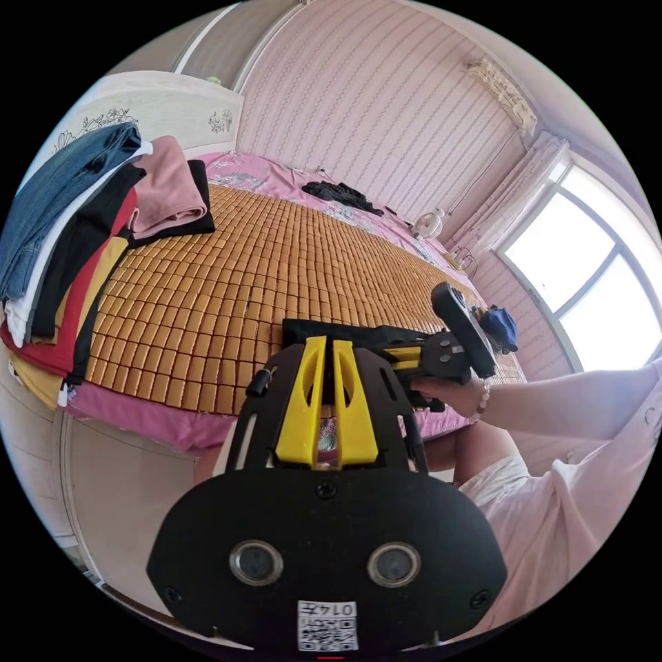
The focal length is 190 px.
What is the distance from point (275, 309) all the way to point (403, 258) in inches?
31.40

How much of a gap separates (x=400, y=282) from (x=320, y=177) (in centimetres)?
142.0

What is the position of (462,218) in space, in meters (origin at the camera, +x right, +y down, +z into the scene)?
(1.662, -1.521, 1.881)

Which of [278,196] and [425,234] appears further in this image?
[425,234]

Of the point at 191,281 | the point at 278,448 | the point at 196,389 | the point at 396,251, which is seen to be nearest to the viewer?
the point at 278,448

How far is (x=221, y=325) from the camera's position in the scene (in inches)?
12.01

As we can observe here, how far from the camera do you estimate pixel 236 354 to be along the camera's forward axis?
0.952 feet

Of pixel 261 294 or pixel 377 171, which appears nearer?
pixel 261 294

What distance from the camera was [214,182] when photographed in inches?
24.92

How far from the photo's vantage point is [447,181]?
1.52 meters

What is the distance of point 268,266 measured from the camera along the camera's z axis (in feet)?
1.45

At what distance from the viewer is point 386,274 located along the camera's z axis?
2.351 ft

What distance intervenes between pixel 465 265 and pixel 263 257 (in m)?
1.79

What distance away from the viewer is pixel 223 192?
0.59m

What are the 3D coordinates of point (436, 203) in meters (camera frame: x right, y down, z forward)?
(1.221, -1.579, 1.760)

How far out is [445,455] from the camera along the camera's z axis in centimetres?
54.7

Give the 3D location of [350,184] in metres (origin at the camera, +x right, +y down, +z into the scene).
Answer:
(0.180, -1.564, 1.617)

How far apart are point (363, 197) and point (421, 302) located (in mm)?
1033

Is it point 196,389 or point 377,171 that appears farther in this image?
point 377,171

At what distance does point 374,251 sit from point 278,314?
60.9cm

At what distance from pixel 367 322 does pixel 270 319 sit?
0.24 metres

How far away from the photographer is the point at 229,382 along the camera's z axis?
262 millimetres

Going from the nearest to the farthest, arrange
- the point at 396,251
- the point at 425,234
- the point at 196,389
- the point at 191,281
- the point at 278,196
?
the point at 196,389 < the point at 191,281 < the point at 278,196 < the point at 396,251 < the point at 425,234
